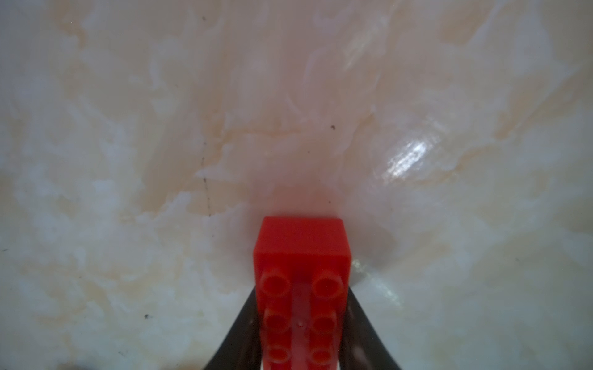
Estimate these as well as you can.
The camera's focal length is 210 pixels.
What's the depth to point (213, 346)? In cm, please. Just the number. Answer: 12.2
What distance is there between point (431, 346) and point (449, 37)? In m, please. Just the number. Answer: 0.131
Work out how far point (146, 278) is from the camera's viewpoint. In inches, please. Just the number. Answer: 4.2
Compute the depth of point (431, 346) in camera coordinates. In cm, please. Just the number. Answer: 10.7
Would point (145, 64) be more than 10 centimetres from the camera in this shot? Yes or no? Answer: no
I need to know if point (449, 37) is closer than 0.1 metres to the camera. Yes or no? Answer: yes
